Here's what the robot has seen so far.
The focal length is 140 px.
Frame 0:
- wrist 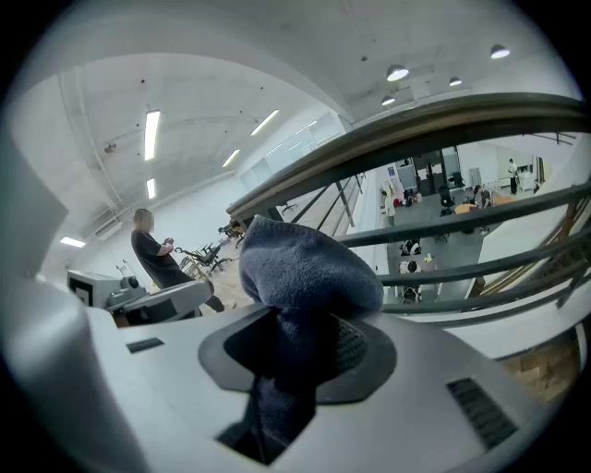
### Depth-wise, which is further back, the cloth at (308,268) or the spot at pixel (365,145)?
spot at pixel (365,145)

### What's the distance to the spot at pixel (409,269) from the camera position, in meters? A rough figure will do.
2.71

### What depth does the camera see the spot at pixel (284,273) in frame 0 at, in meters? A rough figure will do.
0.09

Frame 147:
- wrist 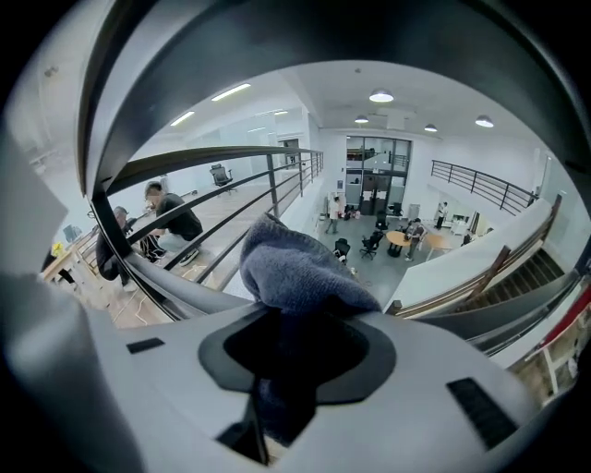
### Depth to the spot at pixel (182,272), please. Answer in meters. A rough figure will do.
1.29

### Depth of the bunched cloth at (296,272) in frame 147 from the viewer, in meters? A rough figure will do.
0.09

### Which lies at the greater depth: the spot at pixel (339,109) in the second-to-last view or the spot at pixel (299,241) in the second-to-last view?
spot at pixel (339,109) in the second-to-last view

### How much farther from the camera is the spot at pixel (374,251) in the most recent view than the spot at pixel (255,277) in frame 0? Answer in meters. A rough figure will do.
4.53

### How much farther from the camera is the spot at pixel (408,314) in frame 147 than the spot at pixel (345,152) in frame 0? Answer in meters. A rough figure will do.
1.83

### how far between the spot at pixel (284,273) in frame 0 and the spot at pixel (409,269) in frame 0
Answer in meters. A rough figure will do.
3.85

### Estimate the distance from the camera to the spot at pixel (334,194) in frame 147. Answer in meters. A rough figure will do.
6.78

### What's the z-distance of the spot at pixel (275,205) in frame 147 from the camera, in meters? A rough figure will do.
1.54

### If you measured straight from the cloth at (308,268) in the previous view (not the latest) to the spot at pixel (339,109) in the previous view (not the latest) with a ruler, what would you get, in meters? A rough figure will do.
4.83

